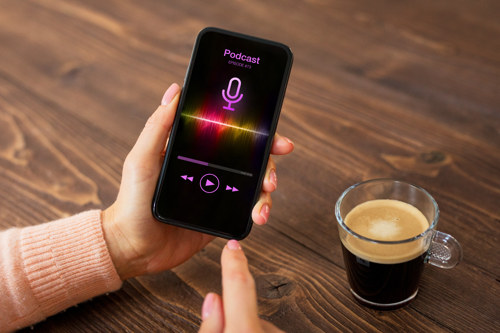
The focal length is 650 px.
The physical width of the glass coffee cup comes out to 8 centimeters.
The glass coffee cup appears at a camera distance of 44 centimeters.
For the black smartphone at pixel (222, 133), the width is 8 centimeters.
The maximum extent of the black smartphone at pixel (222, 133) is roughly 15 centimeters.
